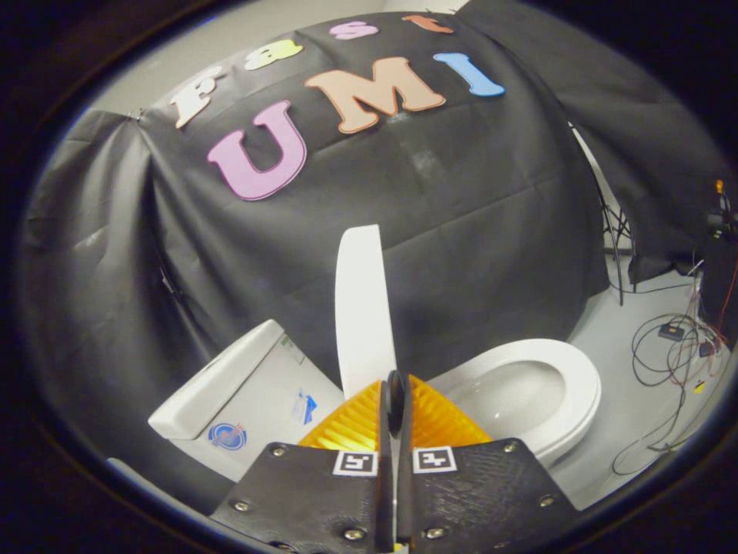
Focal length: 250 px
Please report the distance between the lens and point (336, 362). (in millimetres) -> 797mm
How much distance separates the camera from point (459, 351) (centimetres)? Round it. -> 77cm
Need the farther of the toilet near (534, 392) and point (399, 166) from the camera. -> point (399, 166)
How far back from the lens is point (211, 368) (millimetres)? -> 286mm
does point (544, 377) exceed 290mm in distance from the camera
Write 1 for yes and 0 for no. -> 1
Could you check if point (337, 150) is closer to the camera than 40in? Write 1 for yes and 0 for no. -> 1
